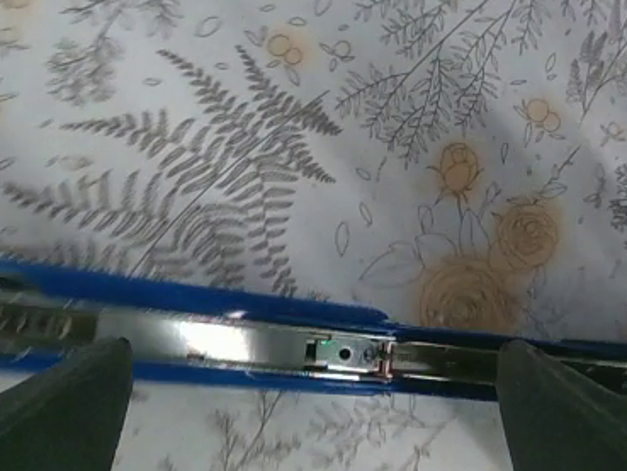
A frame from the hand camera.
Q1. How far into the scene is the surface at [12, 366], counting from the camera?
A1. 8.6 inches

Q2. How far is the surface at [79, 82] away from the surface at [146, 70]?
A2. 0.9 inches

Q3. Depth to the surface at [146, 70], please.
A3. 9.5 inches

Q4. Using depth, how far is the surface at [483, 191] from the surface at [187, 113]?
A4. 4.7 inches

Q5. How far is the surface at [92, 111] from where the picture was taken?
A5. 9.2 inches

